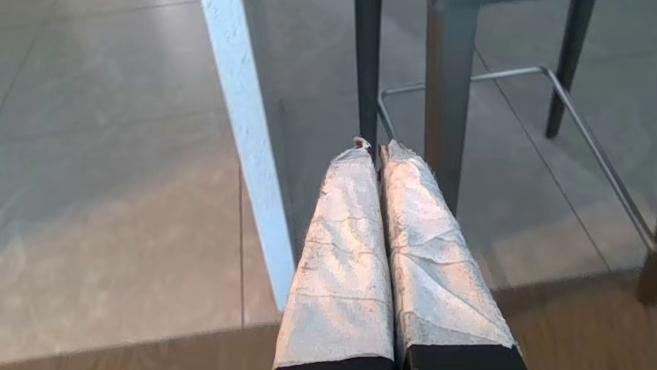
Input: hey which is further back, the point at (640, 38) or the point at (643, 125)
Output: point at (640, 38)
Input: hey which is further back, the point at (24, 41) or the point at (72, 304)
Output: point at (24, 41)
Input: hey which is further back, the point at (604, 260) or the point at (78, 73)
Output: point at (78, 73)
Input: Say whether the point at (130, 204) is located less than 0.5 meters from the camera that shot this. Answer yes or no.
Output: no
